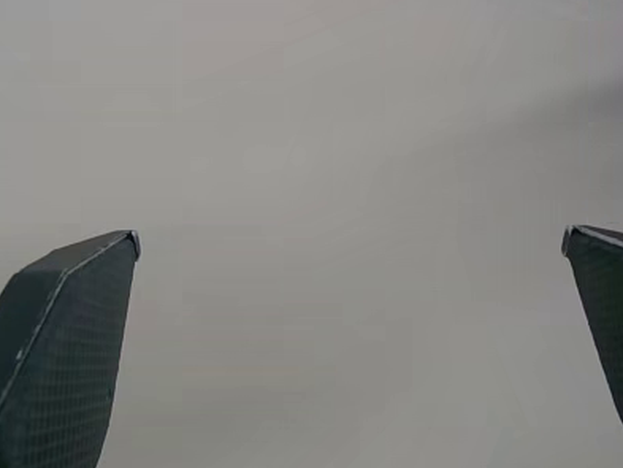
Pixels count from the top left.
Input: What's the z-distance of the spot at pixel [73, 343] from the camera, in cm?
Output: 7.2 cm
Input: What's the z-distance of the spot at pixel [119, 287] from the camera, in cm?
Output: 9.1 cm
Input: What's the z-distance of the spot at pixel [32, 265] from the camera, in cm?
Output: 7.6 cm
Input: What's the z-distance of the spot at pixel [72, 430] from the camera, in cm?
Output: 7.2 cm
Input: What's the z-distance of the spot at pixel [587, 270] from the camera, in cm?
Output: 9.7 cm
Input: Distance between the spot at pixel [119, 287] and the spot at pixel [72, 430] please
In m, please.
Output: 0.024 m
